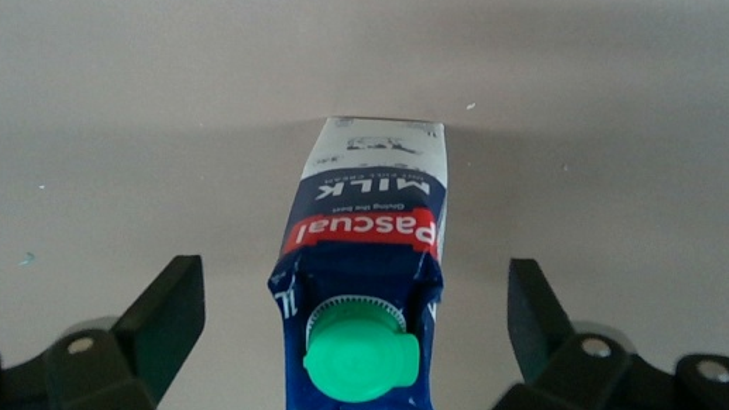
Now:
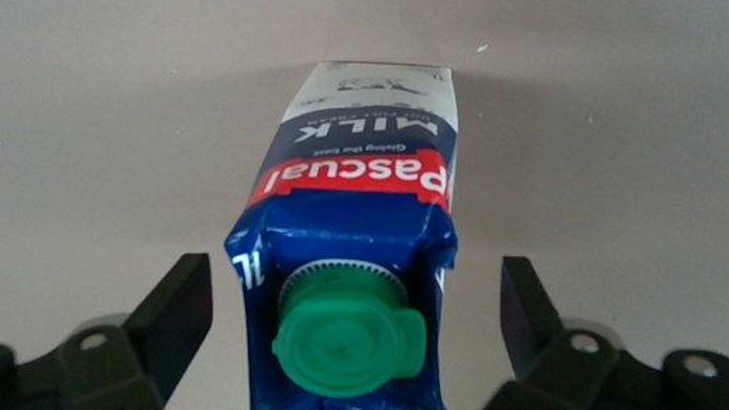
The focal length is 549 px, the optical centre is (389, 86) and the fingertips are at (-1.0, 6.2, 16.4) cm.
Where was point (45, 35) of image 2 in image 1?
[88, 92]
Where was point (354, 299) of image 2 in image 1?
[365, 326]
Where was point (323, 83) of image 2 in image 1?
[334, 142]
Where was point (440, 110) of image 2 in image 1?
[432, 169]
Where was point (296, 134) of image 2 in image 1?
[316, 192]
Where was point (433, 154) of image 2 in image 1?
[425, 212]
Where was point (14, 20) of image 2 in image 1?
[61, 78]
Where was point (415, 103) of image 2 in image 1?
[411, 163]
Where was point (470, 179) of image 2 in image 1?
[459, 221]
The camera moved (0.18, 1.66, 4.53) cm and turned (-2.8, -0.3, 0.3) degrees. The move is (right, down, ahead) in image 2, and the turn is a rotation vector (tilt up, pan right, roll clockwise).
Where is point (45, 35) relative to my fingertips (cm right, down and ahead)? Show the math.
Same point in image 1: (88, 92)
Lens distortion: small
Corrected for the turn = (88, 92) rotated by (2.8, 0.3, -0.3) degrees = (92, 67)
Disparity in x = 92 - 45 = 47 px
Pixels from centre = 92 - 389 = -297 px
Depth = (focal length * move right - pixels from centre * move ahead) / disparity = (549 * 0.18 - (-297) * 4.53) / 47 = (98.82 - (-1345.41)) / 47 = 1444.23 / 47 = 30.7 cm
Right of the camera ≈ -19.5 cm
Down from the camera ≈ -2.9 cm
Offset = (right, down, depth) - fingertips = (-19.5, -2.9, 30.7) - (-1.0, 6.2, 16.4) = (-18.5, -9.1, 14.3) cm
Between the fingers? no
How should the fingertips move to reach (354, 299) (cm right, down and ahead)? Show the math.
Same point in image 1: (365, 326)
Lens distortion: small
Corrected for the turn = (365, 326) rotated by (2.8, 0.3, -0.3) degrees = (369, 295)
Disparity in x = 369 - 354 = 15 px
Pixels from centre = 369 - 389 = -20 px
Depth = (focal length * move right - pixels from centre * move ahead) / disparity = (549 * 0.18 - (-20) * 4.53) / 15 = (98.82 - (-90.6)) / 15 = 189.42 / 15 = 12.6 cm
Right of the camera = (x - centre x) * depth / focal length = (354 - 389) * 12.6 / 549 = -0.8 cm
Down from the camera = (y - centre y) * depth / focal length = (299 - 86) * 12.6 / 549 = 4.9 cm
Offset = (right, down, depth) - fingertips = (-0.8, 4.9, 12.6) - (-1.0, 6.2, 16.4) = (0.2, -1.3, -3.8) cm
Between the fingers? maybe
